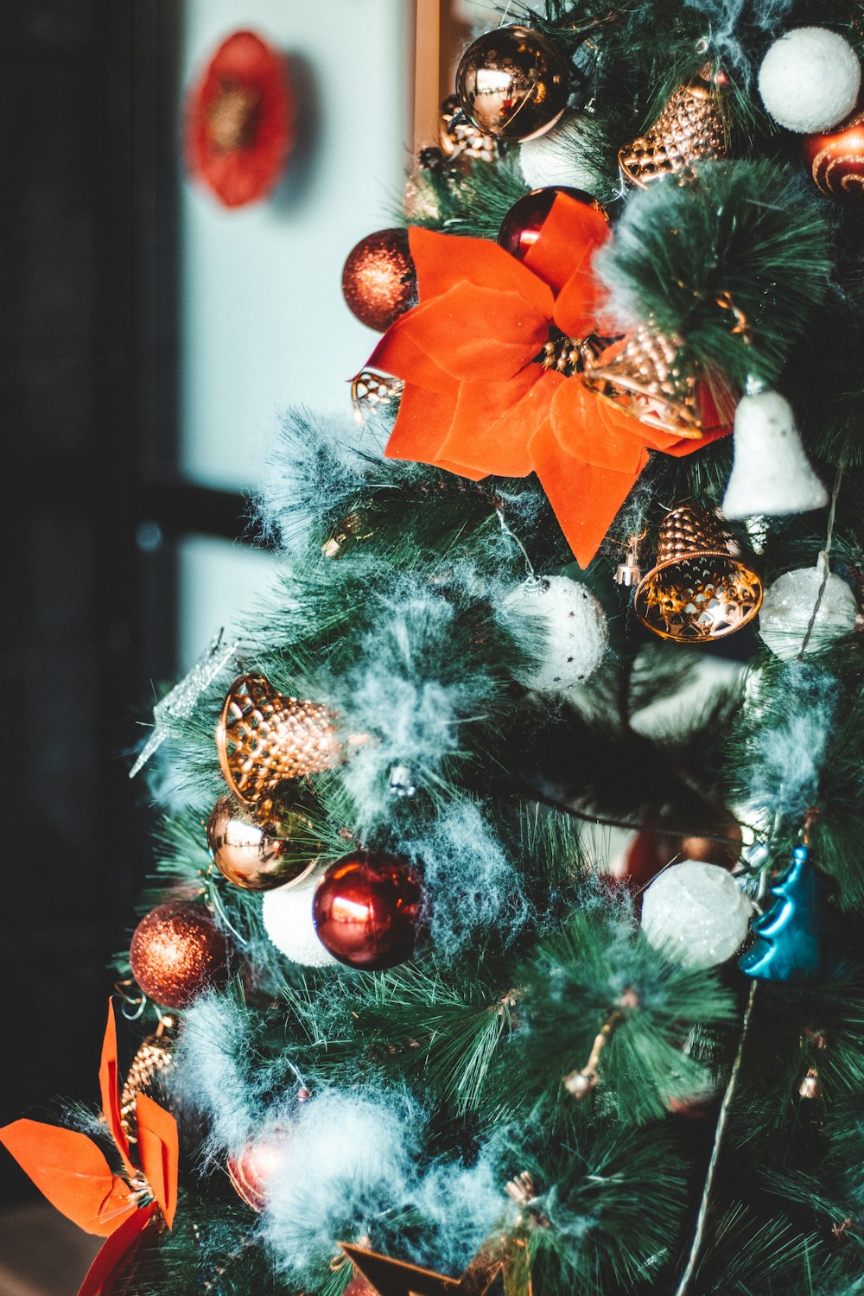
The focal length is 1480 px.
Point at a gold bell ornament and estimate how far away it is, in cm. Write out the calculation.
Position in the image: (271, 739)
Endpoints: (217, 741), (337, 736)
Apparent span = √((337 - 217)² + (741 - 736)²) = 120 px
Real span ≈ 6.0 cm
Depth = focal length · real span / apparent span = 1480 · 6.0 / 120 = 74.0 cm
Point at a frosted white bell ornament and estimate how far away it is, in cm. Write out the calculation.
Position in the image: (770, 463)
Endpoints: (759, 391), (776, 516)
Apparent span = √((776 - 759)² + (516 - 391)²) = 126 px
Real span ≈ 5.5 cm
Depth = focal length · real span / apparent span = 1480 · 5.5 / 126 = 64.6 cm
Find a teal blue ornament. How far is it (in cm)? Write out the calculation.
Position in the image: (796, 928)
Endpoints: (784, 980), (806, 847)
Apparent span = √((806 - 784)² + (980 - 847)²) = 135 px
Real span ≈ 6.1 cm
Depth = focal length · real span / apparent span = 1480 · 6.1 / 135 = 66.9 cm
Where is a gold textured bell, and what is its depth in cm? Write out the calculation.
Position in the image: (695, 582)
Endpoints: (687, 505), (703, 642)
Apparent span = √((703 - 687)² + (642 - 505)²) = 138 px
Real span ≈ 6.9 cm
Depth = focal length · real span / apparent span = 1480 · 6.9 / 138 = 74.0 cm
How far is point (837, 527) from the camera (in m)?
0.785
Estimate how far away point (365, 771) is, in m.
0.698
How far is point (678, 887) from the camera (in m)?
0.700
